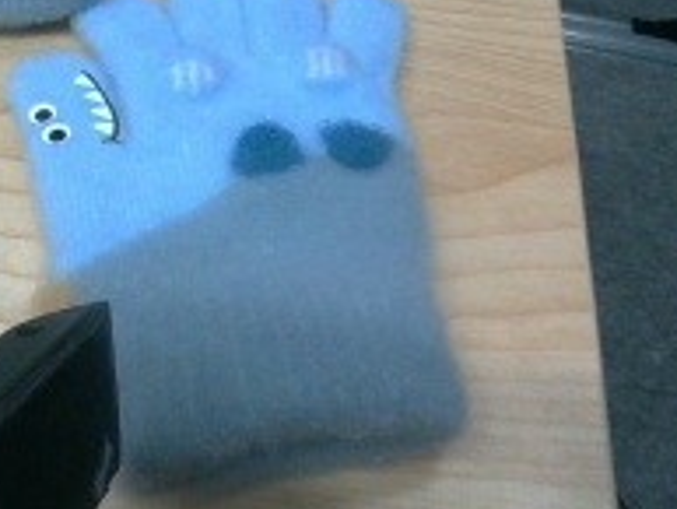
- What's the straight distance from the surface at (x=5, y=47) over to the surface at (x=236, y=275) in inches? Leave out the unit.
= 3.6
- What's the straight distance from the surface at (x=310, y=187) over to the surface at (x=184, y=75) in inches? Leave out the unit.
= 1.6
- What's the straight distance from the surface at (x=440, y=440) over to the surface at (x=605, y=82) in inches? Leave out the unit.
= 44.2
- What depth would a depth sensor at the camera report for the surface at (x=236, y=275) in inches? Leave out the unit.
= 4.9
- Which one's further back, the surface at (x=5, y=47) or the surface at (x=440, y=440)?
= surface at (x=5, y=47)
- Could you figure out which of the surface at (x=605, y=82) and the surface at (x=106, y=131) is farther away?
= surface at (x=605, y=82)
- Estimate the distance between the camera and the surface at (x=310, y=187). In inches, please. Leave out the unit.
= 5.5
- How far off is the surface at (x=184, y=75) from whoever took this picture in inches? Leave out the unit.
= 6.3
